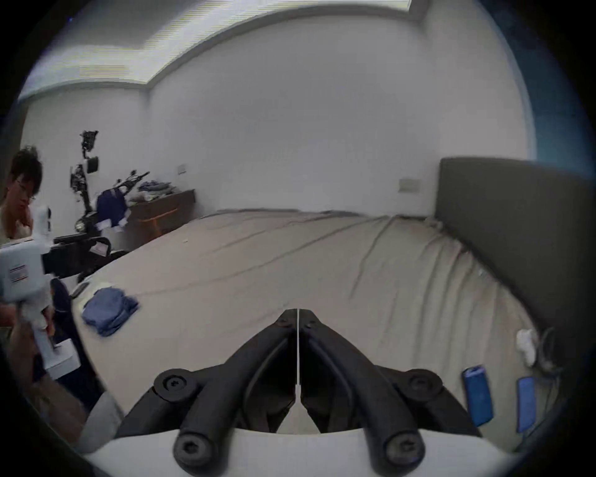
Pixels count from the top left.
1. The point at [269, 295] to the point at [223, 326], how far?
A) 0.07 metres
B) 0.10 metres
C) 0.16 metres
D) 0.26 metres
C)
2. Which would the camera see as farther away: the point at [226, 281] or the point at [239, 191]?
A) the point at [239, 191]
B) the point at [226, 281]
A)
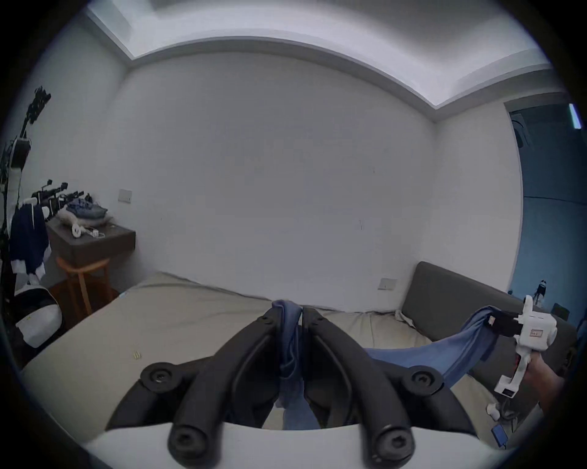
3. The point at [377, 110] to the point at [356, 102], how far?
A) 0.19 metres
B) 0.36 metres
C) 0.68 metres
A)
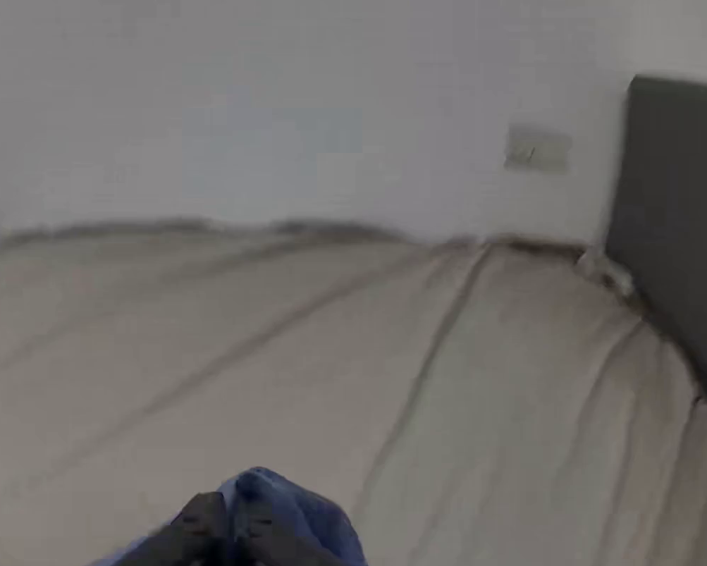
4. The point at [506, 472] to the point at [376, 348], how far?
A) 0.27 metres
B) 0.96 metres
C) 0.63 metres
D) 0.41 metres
A)
